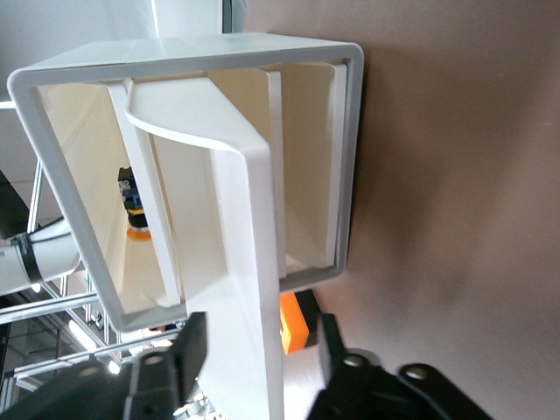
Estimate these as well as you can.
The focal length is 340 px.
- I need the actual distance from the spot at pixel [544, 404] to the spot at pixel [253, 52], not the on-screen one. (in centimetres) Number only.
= 32.2
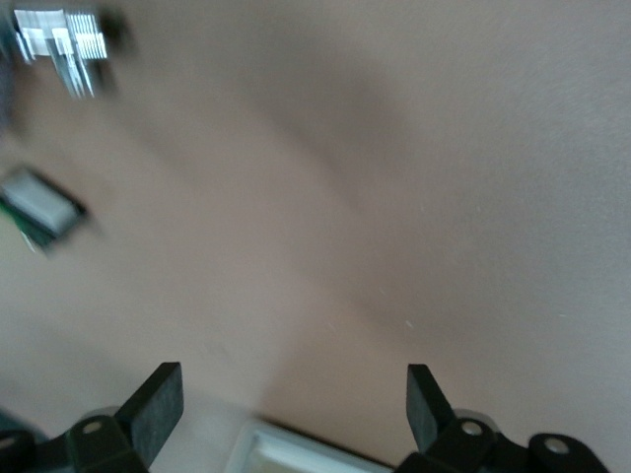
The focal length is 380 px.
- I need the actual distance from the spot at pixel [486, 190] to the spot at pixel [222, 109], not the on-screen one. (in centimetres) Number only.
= 14.8
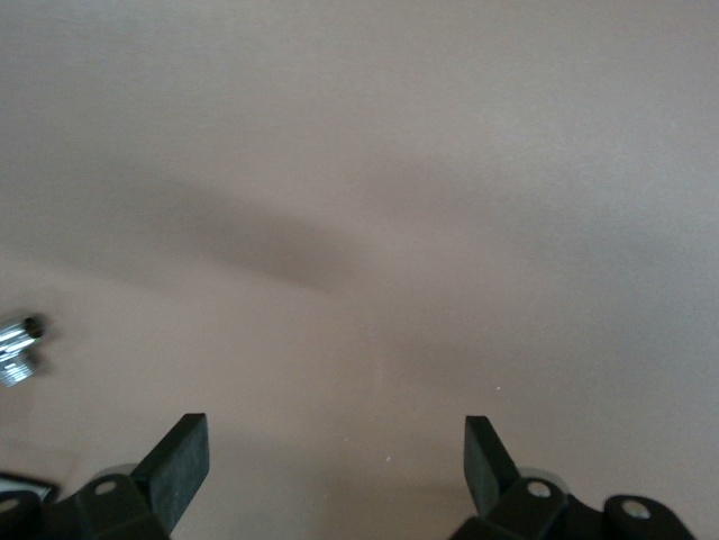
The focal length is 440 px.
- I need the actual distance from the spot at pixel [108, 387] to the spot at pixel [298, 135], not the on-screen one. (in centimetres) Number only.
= 21.3
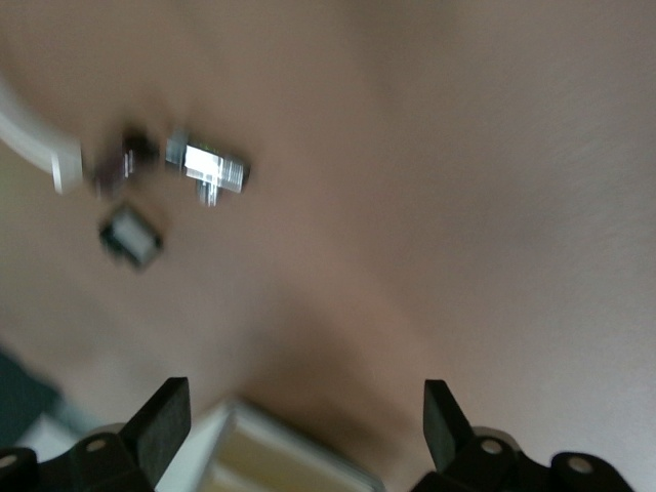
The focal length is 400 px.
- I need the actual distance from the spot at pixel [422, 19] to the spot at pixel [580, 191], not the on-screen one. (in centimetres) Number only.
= 13.4
